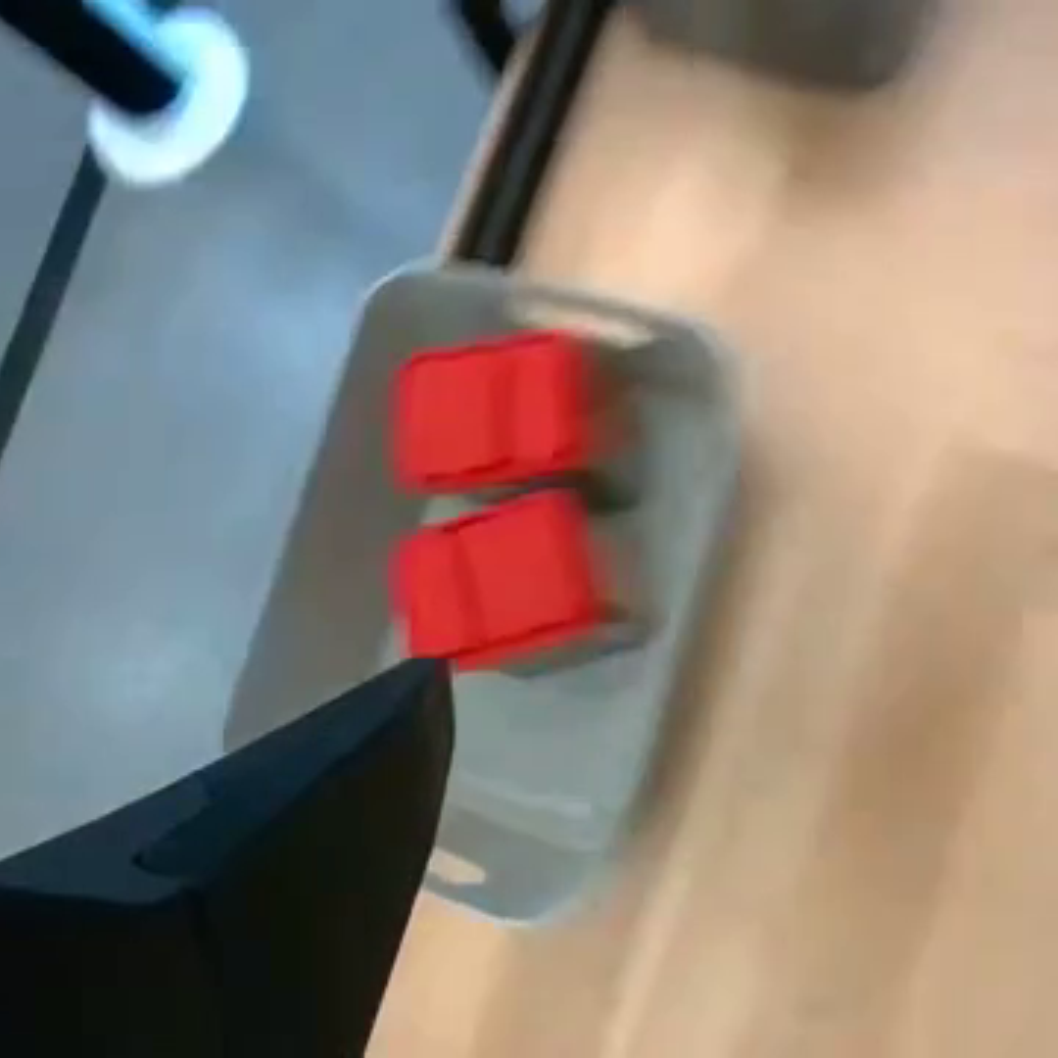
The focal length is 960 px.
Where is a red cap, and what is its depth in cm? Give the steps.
Position in the image: (492, 427)
Edges: (396, 424), (588, 399)
Size in pixels = √((588 − 396)² + (424 − 399)²) = 194 px
Physical size ≈ 6.5 cm
Distance = focal length × physical size / size in pixels = 960 × 6.5 / 194 = 32.2 cm
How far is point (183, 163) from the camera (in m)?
1.485
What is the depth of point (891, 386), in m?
0.361
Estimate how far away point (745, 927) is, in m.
0.343
